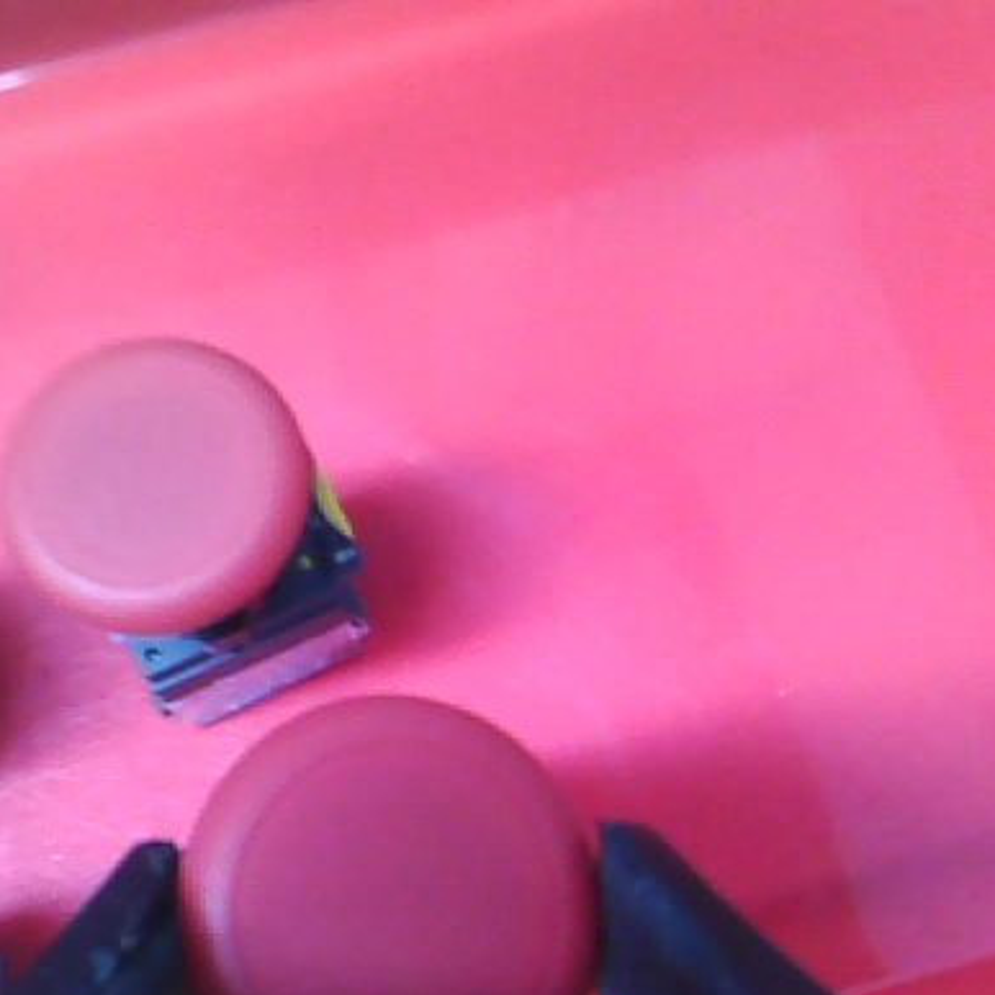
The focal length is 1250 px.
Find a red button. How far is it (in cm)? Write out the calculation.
Location: (392, 875)
Edge pixels: (188, 943), (593, 889)
Span in the image = sqrt((593 - 188)**2 + (943 - 889)**2) = 409 px
Real span ~ 3.4 cm
Depth = focal length * real span / span in the image = 1250 * 3.4 / 409 = 10.4 cm
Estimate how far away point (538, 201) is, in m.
0.25
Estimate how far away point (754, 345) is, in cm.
24.1
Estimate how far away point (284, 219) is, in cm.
25.5
